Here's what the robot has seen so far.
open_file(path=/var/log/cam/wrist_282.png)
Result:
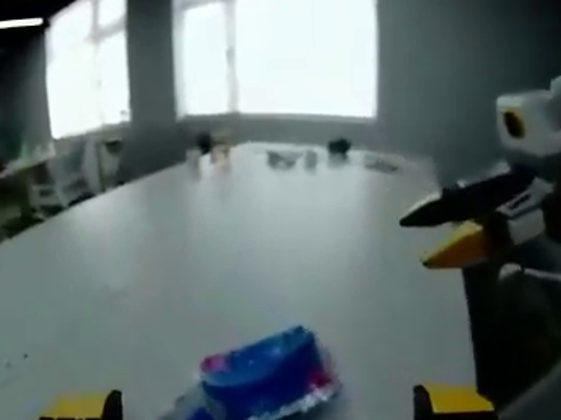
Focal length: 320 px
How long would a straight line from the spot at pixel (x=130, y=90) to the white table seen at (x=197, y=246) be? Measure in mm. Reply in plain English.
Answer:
I get 2893 millimeters.
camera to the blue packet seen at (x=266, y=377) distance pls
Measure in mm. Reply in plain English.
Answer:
Its depth is about 294 millimeters.
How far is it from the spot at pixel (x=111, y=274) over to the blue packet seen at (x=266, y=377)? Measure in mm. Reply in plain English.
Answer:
Somewhere around 418 millimeters.
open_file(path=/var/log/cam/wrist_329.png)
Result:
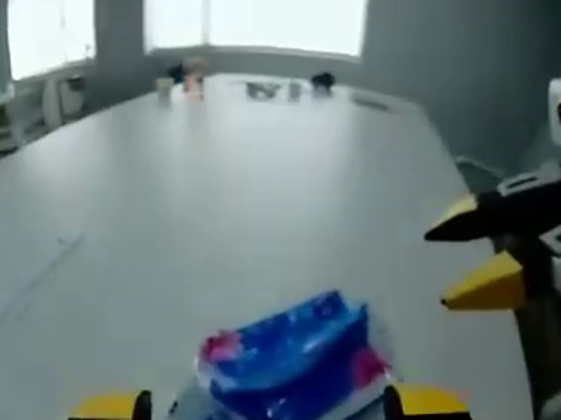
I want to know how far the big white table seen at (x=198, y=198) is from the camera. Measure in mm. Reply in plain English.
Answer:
Somewhere near 483 millimeters.
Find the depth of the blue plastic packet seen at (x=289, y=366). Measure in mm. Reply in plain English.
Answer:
Roughly 206 millimeters from the viewpoint.
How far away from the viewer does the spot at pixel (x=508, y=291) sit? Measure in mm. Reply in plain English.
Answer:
139 millimeters or so.
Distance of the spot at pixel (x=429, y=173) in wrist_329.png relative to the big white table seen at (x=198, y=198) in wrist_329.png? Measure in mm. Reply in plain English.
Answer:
It's about 504 millimeters.
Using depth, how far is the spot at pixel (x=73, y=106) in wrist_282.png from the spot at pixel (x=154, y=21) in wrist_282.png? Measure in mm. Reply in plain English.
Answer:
Just about 1625 millimeters.
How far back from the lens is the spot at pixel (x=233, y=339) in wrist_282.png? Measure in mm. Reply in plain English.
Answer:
Maybe 406 millimeters.
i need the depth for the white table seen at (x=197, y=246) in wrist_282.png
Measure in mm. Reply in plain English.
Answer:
Somewhere near 668 millimeters.
